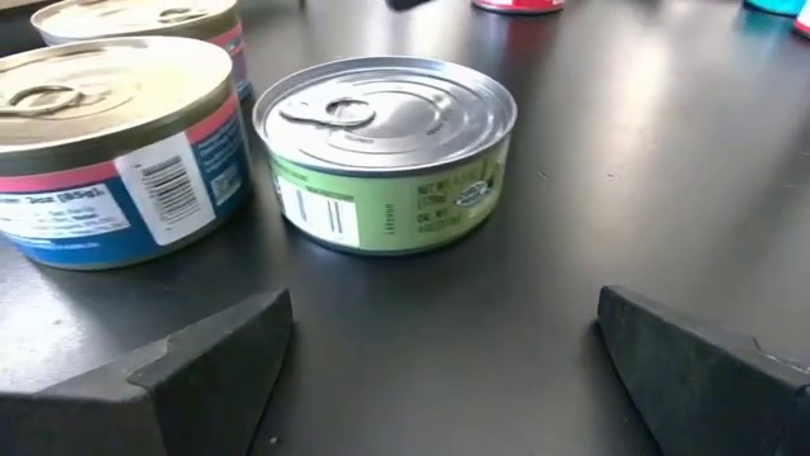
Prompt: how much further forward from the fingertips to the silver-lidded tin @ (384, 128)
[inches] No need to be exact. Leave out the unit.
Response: 1

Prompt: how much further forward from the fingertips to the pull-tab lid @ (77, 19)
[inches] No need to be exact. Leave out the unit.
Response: 4

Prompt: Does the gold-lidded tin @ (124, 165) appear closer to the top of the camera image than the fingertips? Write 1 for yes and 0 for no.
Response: 1

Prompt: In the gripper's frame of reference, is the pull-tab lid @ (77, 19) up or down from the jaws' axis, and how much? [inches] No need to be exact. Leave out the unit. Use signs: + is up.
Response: 3

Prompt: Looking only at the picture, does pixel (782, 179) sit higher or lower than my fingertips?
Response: higher

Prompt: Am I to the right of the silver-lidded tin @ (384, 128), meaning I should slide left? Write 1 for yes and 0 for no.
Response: 1

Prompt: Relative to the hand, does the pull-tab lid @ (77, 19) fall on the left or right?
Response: left

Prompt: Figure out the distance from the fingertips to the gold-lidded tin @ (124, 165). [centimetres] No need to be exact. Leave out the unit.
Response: 9

